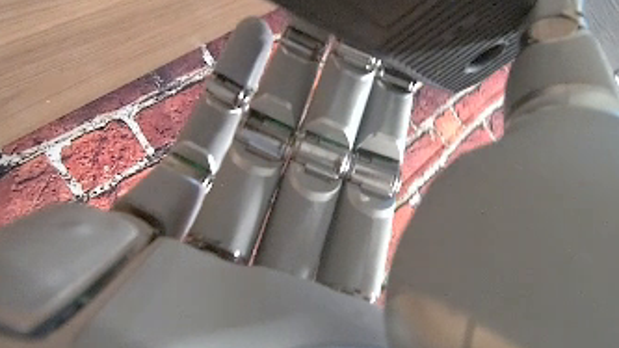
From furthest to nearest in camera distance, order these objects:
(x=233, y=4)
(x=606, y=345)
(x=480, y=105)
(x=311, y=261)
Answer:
(x=480, y=105)
(x=233, y=4)
(x=311, y=261)
(x=606, y=345)

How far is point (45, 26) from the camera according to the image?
0.357 m

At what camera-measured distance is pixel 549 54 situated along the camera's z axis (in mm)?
87

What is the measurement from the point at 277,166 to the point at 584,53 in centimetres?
7.6

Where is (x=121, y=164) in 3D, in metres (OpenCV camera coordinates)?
(-0.232, -0.011, 0.530)

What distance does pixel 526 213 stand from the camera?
53 mm

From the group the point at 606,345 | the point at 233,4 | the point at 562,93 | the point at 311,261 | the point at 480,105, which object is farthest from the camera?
the point at 480,105

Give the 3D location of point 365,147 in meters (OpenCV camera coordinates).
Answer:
(0.016, -0.007, 0.116)

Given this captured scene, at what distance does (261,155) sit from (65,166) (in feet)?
1.541

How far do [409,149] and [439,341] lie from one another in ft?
2.382

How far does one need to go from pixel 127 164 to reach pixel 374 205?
0.488m

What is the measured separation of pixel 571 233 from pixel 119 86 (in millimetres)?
570

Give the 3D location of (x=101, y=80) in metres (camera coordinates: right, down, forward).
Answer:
(-0.242, -0.101, 0.497)

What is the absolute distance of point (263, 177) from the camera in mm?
111

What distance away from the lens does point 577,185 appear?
5.4 cm

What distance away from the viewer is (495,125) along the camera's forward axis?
35.29 inches

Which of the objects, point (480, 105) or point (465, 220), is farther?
point (480, 105)

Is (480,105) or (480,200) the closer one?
(480,200)

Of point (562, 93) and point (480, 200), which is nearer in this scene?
point (480, 200)

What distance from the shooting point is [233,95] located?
4.84 inches

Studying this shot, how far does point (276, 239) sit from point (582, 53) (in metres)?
0.081

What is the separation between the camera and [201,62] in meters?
0.619

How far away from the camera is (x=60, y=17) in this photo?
36.0cm
